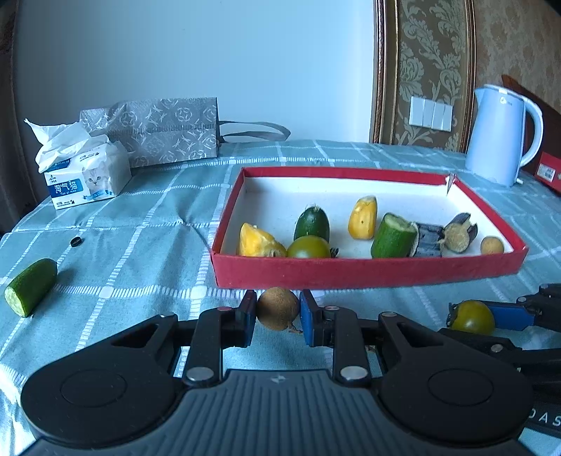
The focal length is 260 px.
<question>How far off is the pale blue kettle at column 495, row 157 from the small round brown fruit at column 277, row 309? Reply in plain English.</question>
<answer>The estimated distance from the pale blue kettle at column 495, row 157 to the small round brown fruit at column 277, row 309 is 624 mm.</answer>
<question>Give the depth of the small round brown fruit at column 277, row 309 relative to the camera. Reply in plain English.</question>
<answer>The small round brown fruit at column 277, row 309 is at a depth of 134 mm.</answer>
<question>For a two-finger grasp, how wide is the small round brown fruit at column 277, row 309? Reply in plain English.</question>
<answer>The span of the small round brown fruit at column 277, row 309 from edge to edge is 22 mm.</answer>
